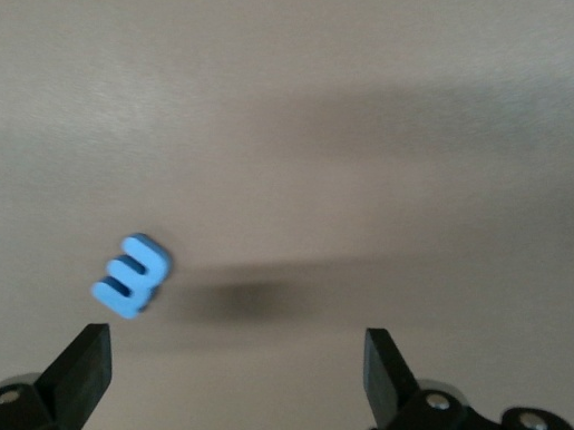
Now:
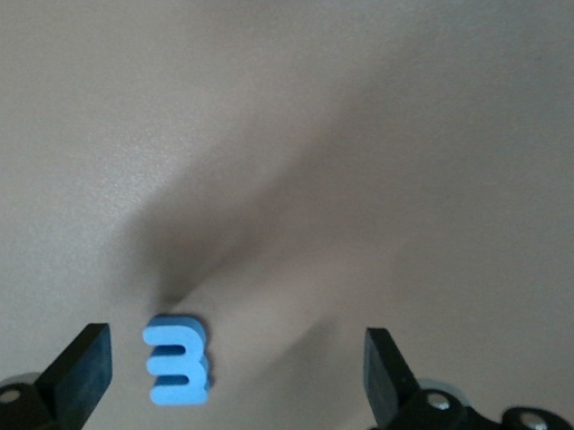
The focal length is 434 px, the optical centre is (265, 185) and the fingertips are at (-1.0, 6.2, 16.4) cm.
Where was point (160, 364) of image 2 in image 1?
[118, 269]
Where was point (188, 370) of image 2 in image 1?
[137, 288]
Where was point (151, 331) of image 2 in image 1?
[130, 241]
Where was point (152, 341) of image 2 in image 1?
[126, 249]
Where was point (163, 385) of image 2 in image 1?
[108, 286]
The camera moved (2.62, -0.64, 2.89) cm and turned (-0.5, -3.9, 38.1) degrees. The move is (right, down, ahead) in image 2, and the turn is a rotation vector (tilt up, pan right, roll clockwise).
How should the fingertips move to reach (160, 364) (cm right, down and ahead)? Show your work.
In image 1: (118, 269)
Lens distortion: small
With the camera's turn undone = (118, 269) rotated by (0.5, 3.9, -38.1) degrees = (228, 326)
Parallax in x = 228 - 160 = 68 px
Pixels from centre = 228 - 265 = -37 px
Depth = (focal length * move right - pixels from centre * move ahead) / parallax = (434 * 2.62 - (-37) * 2.89) / 68 = (1137.08 - (-106.93)) / 68 = 1244.01 / 68 = 18.3 cm
Right of the camera = (x - centre x) * depth / focal length = (160 - 265) * 18.3 / 434 = -4.4 cm
Down from the camera = (y - centre y) * depth / focal length = (364 - 185) * 18.3 / 434 = 7.5 cm
From the fingertips = (right, down, depth) - fingertips = (-4.4, 7.5, 18.3) - (-1.0, 6.2, 16.4) = (-3.4, 1.3, 1.9) cm
Would closing now pinch that exact spot? no
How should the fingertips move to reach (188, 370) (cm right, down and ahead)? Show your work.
In image 1: (137, 288)
Lens distortion: small
With the camera's turn undone = (137, 288) rotated by (0.5, 3.9, -38.1) degrees = (254, 330)
Parallax in x = 254 - 188 = 66 px
Pixels from centre = 254 - 265 = -11 px
Depth = (focal length * move right - pixels from centre * move ahead) / parallax = (434 * 2.62 - (-11) * 2.89) / 66 = (1137.08 - (-31.79)) / 66 = 1168.87 / 66 = 17.7 cm
Right of the camera = (x - centre x) * depth / focal length = (188 - 265) * 17.7 / 434 = -3.1 cm
Down from the camera = (y - centre y) * depth / focal length = (370 - 185) * 17.7 / 434 = 7.5 cm
From the fingertips = (right, down, depth) - fingertips = (-3.1, 7.5, 17.7) - (-1.0, 6.2, 16.4) = (-2.1, 1.3, 1.3) cm
Would closing now pinch that exact spot? maybe
